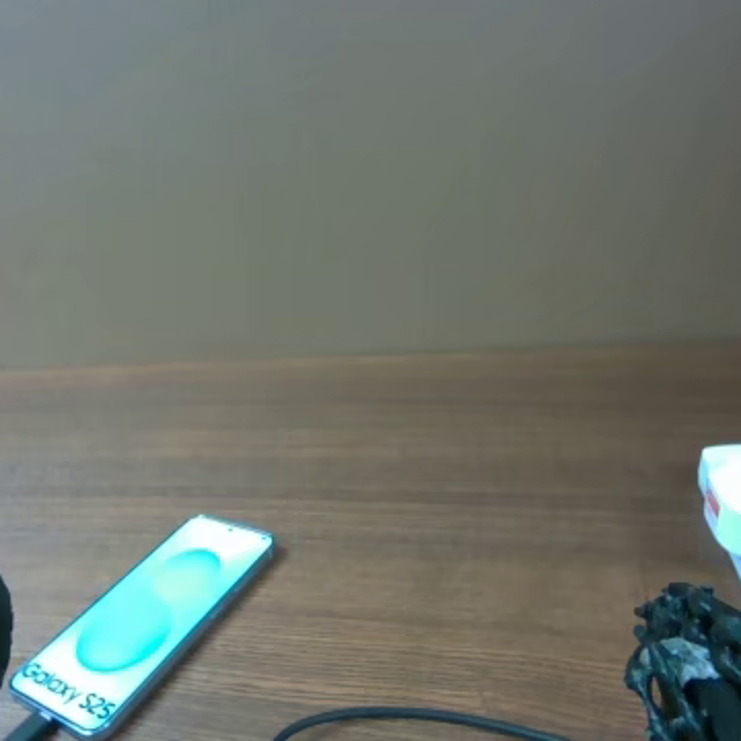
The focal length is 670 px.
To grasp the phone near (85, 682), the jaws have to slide left.
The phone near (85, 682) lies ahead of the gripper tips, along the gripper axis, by 6.0 inches.
